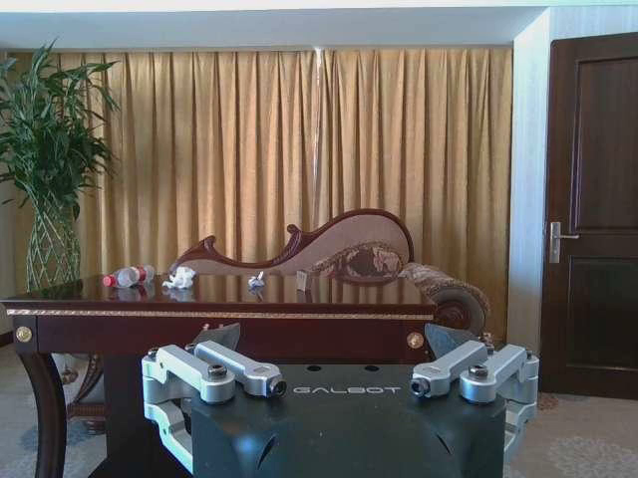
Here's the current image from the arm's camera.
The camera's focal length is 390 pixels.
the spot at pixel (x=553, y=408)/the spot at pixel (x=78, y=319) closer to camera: the spot at pixel (x=78, y=319)
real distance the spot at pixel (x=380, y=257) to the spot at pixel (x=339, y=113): 1.41 m
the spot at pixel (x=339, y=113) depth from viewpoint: 3.16 m
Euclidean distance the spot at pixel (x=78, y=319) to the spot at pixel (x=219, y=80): 2.58 m
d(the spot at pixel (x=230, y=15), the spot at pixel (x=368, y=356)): 2.25 m
